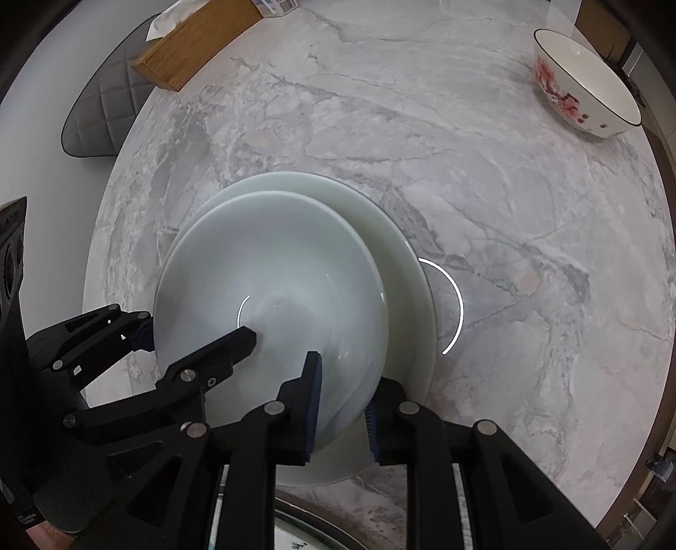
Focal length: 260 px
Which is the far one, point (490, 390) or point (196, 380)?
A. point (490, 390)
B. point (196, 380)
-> A
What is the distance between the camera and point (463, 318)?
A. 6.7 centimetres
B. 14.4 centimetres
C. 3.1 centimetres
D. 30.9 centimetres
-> B
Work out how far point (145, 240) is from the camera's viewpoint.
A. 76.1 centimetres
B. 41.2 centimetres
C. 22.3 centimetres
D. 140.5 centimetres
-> C
